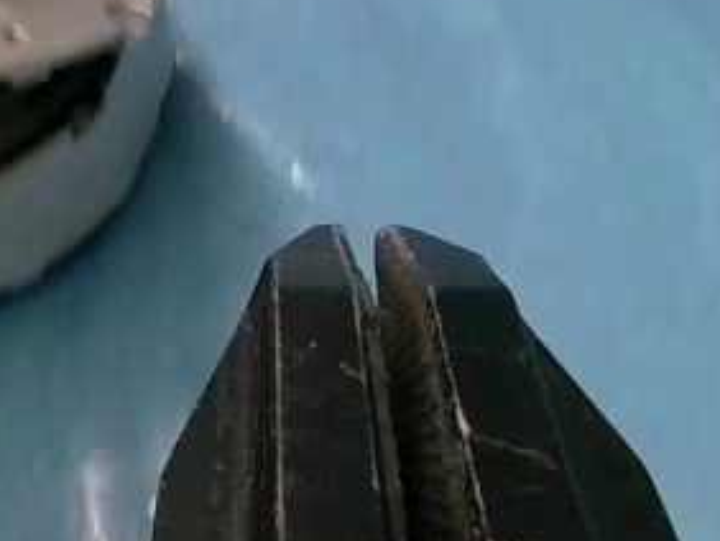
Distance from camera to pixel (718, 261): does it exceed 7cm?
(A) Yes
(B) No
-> A
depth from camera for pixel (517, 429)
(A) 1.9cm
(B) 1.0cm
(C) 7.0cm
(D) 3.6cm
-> C
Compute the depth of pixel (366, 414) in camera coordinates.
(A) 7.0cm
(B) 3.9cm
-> A
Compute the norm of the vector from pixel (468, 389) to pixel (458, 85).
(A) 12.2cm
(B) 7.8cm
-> A
